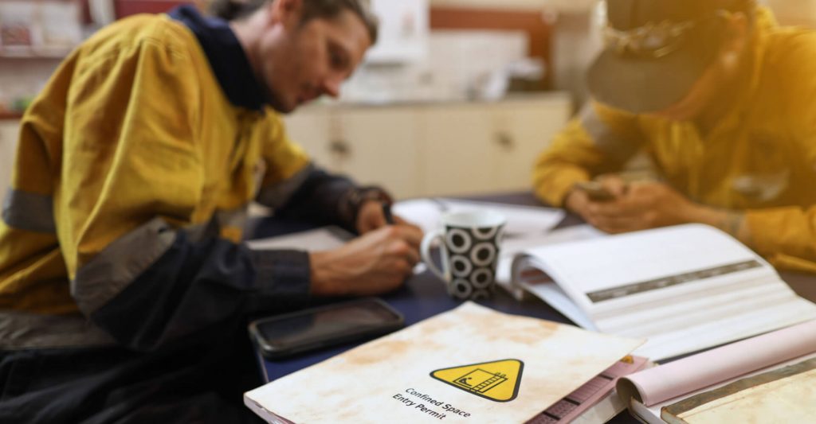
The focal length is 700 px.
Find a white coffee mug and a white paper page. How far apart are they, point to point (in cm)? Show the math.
White coffee mug: at (467, 251), depth ≈ 73.1 cm
White paper page: at (642, 256), depth ≈ 72.5 cm
Gap in the image plane ≈ 18.3 cm
Depth gap = 73.1 - 72.5 = 0.6 cm
Total distance = √(gap in the image plane² + depth gap²) = √(18.3² + 0.6²) = 18.3 cm
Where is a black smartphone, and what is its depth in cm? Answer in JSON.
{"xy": [324, 326], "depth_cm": 67.9}
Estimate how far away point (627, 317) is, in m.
0.654
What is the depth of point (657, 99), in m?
0.917
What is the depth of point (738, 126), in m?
0.941
